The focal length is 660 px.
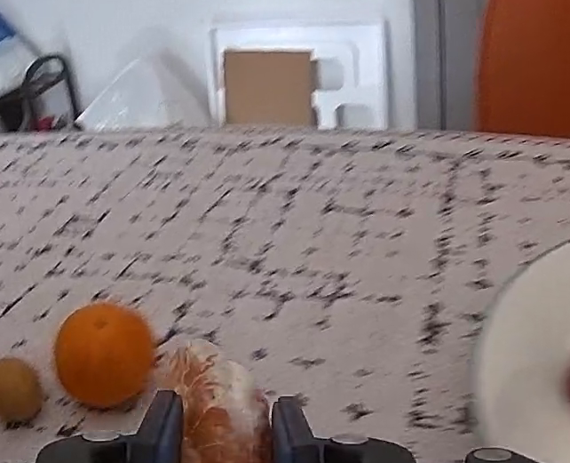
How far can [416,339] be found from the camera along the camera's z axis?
0.882ft

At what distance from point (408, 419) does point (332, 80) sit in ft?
4.974

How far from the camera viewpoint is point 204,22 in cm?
172.3

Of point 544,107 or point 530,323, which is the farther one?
point 544,107

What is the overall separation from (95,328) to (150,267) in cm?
9.0

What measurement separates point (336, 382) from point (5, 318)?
0.538 ft

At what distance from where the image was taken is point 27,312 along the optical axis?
30.6 cm

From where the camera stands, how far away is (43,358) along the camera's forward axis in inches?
10.78

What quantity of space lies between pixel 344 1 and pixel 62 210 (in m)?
1.349

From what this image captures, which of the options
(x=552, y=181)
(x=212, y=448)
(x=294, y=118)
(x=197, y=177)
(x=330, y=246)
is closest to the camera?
(x=212, y=448)

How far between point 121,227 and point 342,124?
138.7 centimetres

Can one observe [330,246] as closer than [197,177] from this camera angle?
Yes

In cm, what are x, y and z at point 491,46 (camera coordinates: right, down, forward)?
(19.4, -17.2, 58.3)

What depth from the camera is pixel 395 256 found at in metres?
0.321

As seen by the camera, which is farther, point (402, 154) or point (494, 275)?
point (402, 154)

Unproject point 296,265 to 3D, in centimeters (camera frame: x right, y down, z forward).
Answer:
(0.5, 1.6, 32.4)

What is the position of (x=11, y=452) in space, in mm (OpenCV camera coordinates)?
(-105, 86, 232)

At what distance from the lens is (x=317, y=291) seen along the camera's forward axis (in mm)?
303

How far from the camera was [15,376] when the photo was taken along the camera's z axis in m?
0.244

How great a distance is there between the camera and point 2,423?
24.6 cm

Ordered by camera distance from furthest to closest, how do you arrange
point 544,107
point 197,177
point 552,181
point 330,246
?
point 544,107 > point 197,177 > point 552,181 > point 330,246

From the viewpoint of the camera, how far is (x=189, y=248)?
34.4 centimetres

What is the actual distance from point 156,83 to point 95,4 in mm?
373
